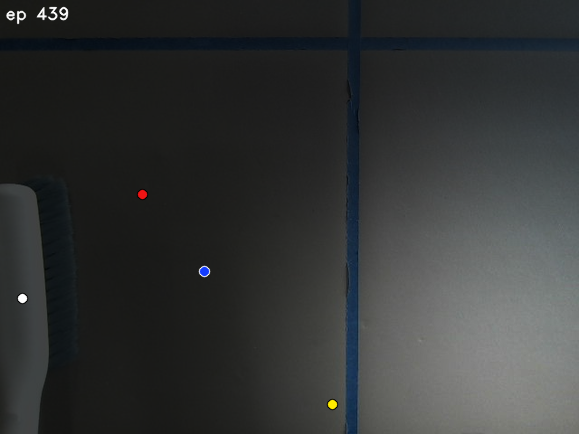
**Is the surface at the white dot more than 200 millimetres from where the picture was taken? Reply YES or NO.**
YES.

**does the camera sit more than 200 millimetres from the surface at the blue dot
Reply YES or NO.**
YES.

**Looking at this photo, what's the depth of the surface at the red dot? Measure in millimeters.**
Somewhere near 337 millimetres.

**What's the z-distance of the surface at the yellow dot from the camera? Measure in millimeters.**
I'd say 347 millimetres.

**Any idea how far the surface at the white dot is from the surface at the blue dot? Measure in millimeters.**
About 127 millimetres, straight-line.

